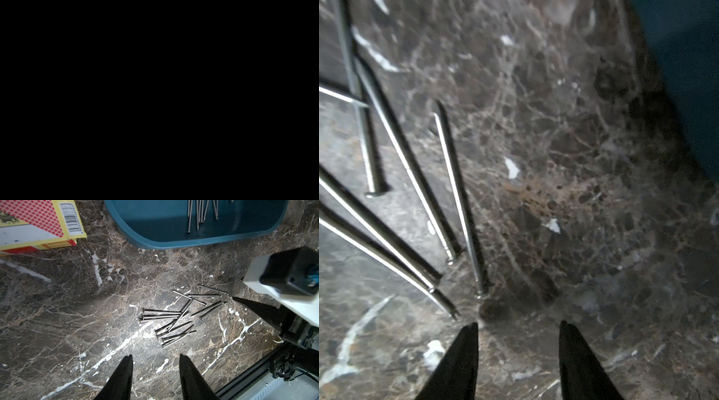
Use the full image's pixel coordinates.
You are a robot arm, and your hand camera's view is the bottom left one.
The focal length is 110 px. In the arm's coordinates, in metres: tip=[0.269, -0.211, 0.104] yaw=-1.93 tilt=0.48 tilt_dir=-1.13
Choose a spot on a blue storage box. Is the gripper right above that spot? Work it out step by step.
Blue storage box: pixel (172, 242)
Spot straight below the gripper: (138, 324)
Gap right in the picture ≈ 0.023 m
Gap up in the picture ≈ 0.097 m
Picture right, in the arm's axes = (cos(yaw), sin(yaw)) = (cos(-1.93), sin(-1.93)) = (-0.352, -0.936)
Picture up, in the arm's axes = (-sin(yaw), cos(yaw)) = (0.936, -0.352)
Move = gap right * picture right + gap up * picture up = 0.023 * (-0.352, -0.936) + 0.097 * (0.936, -0.352) = (0.083, -0.056) m
Goal = tip + move = (0.269, -0.211) + (0.083, -0.056) = (0.352, -0.267) m
Length of the move = sqrt(0.083^2 + (-0.056)^2) = 0.100 m
Lined up (within 0.02 m)? 0.100 >= 0.02, so no
